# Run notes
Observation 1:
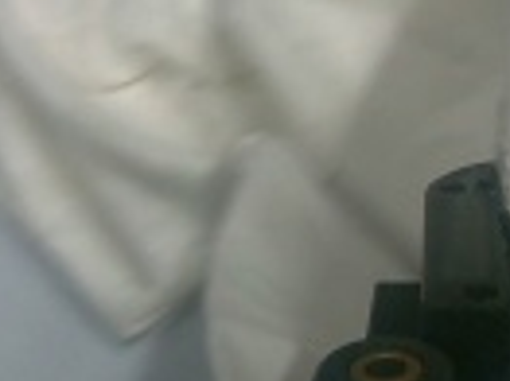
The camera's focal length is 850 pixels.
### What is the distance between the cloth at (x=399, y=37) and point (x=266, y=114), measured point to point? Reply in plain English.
About 1.5 inches, straight-line.

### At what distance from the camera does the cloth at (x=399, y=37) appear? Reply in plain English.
About 8.2 inches from the camera.

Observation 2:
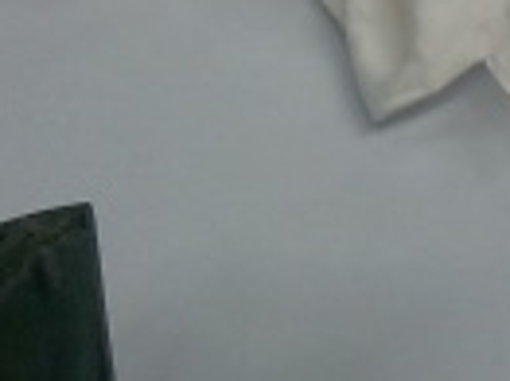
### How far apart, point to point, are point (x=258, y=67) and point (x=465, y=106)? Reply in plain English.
Just about 1.9 inches.

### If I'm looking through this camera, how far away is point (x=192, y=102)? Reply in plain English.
It's about 7.7 inches away.

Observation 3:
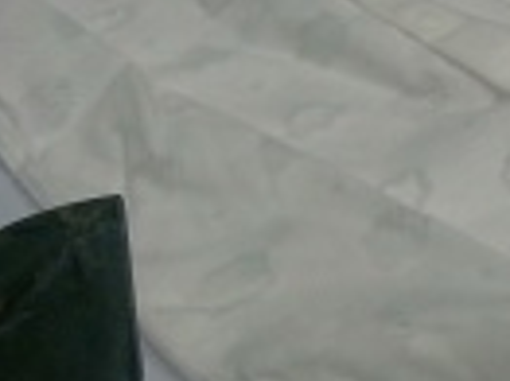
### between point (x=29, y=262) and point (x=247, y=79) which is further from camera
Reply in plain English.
The farther one is point (x=247, y=79).

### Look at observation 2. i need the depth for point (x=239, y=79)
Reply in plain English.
I'd say 7.9 inches.

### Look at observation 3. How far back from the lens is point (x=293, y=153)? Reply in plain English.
Close to 9.5 inches.

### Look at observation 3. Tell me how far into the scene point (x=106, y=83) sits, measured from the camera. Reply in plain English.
Estimated at 10.6 inches.

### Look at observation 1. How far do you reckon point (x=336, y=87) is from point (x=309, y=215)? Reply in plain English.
Around 1.3 inches, point to point.

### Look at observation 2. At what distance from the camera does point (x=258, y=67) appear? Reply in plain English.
Point (x=258, y=67) sits about 8.0 inches away.

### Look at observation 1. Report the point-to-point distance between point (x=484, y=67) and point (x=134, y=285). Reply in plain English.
The distance is about 3.9 inches.

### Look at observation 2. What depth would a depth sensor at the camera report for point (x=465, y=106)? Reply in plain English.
Point (x=465, y=106) sits about 7.6 inches away.

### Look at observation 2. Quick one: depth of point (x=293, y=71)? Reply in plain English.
Around 8.0 inches.

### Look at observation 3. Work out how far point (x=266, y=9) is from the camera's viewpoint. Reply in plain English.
Roughly 11.6 inches from the viewpoint.

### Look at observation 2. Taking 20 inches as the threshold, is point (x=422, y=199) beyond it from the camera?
Nope

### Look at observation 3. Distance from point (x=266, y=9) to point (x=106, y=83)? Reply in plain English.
The distance is about 2.4 inches.

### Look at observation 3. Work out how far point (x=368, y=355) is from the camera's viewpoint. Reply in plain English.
It's roughly 7.4 inches from the lens.

